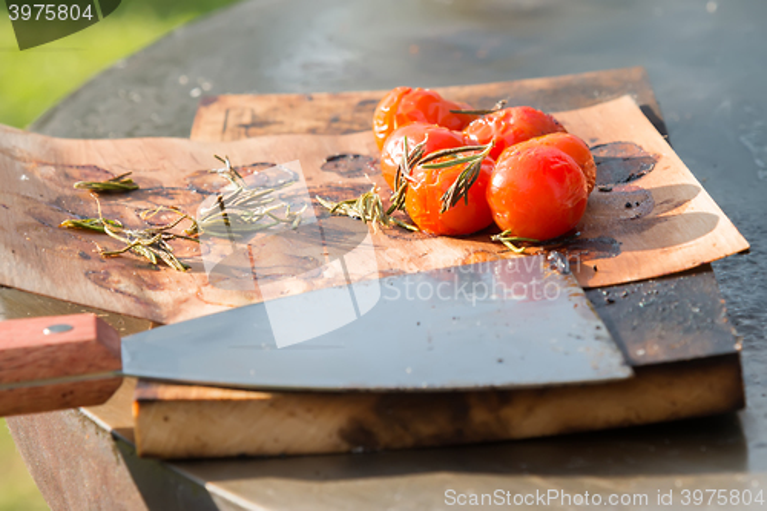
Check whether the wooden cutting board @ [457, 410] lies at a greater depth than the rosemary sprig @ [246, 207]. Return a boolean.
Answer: False
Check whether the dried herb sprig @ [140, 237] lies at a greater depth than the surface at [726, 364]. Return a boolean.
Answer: True
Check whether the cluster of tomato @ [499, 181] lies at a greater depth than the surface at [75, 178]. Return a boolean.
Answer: False
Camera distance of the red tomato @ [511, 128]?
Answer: 467 mm.
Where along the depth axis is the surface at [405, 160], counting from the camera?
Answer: 449 mm.
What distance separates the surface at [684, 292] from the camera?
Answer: 402 mm.
